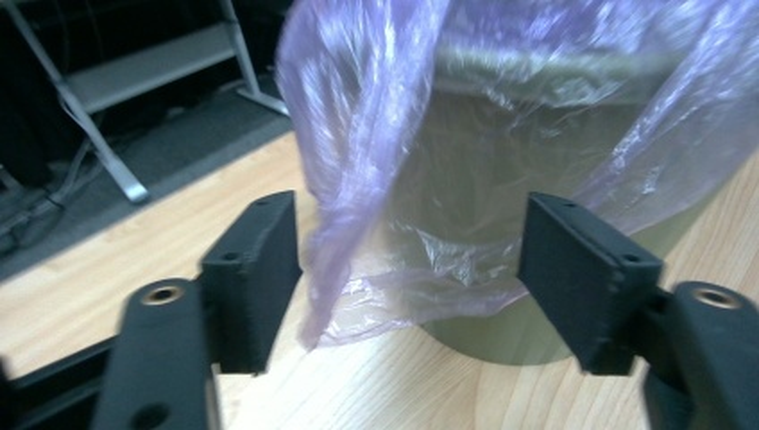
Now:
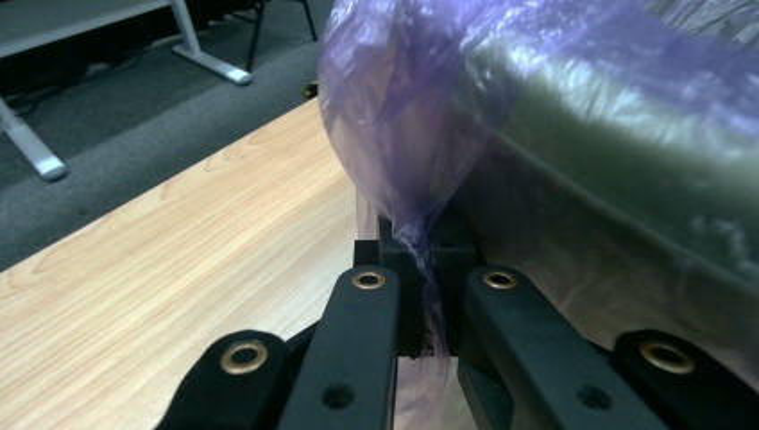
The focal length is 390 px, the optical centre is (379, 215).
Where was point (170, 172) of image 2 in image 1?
hidden
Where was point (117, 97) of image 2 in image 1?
[190, 134]
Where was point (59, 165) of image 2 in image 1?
[143, 191]
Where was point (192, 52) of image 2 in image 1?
[252, 93]
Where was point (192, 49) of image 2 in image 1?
[252, 90]
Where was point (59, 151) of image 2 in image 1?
[144, 180]
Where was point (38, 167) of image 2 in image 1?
[127, 193]
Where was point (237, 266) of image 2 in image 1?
hidden
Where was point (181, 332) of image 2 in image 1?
hidden
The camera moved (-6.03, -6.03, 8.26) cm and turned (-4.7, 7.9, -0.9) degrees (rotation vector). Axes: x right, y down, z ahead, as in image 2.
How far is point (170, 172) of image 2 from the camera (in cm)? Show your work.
In image 1: hidden, so can't triangulate
Depth: about 127.5 cm
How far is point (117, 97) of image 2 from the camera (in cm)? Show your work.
In image 1: (190, 134)
Lens distortion: small
Corrected for the turn = (190, 134) rotated by (4.7, -7.9, 0.9) degrees = (115, 88)
Disparity in y = 88 - 97 = -9 px, too small to triangulate
Depth: about 156.9 cm
